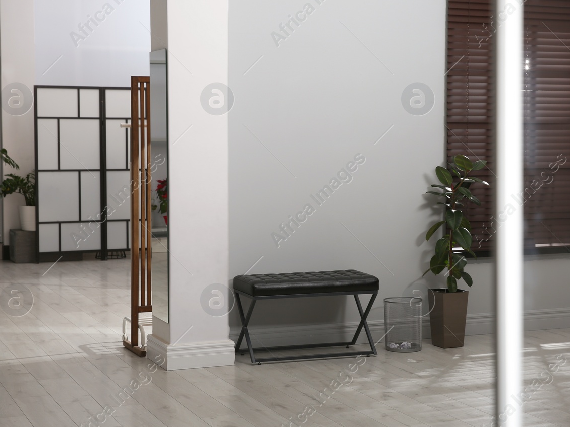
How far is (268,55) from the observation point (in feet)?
14.1

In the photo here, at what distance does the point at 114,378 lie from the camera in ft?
12.4

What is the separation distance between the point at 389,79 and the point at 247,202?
45.9 inches

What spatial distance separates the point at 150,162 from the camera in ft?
13.6

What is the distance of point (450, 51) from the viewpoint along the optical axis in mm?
4617

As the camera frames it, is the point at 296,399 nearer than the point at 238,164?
Yes

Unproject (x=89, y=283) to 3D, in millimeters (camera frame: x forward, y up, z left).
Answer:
(6744, -626, 1739)

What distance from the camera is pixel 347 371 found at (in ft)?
12.8

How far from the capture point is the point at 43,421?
311cm

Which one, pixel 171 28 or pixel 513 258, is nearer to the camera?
pixel 513 258

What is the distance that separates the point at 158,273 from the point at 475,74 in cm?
229

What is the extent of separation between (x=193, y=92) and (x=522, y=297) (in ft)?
10.1

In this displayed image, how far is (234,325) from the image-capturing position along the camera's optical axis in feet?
14.2

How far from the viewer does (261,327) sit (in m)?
4.36

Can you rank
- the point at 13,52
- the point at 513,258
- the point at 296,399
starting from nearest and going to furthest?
1. the point at 513,258
2. the point at 296,399
3. the point at 13,52

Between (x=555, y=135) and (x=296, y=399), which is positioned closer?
(x=555, y=135)

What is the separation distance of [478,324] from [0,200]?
19.3ft

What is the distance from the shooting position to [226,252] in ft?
13.4

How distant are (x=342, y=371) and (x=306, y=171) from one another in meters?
1.19

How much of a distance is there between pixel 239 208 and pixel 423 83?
140cm

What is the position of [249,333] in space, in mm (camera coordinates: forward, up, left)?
(4304, -691, 203)

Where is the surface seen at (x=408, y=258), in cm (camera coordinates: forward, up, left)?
(464, -28, -77)

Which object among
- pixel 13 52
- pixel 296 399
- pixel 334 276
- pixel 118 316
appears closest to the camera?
pixel 296 399
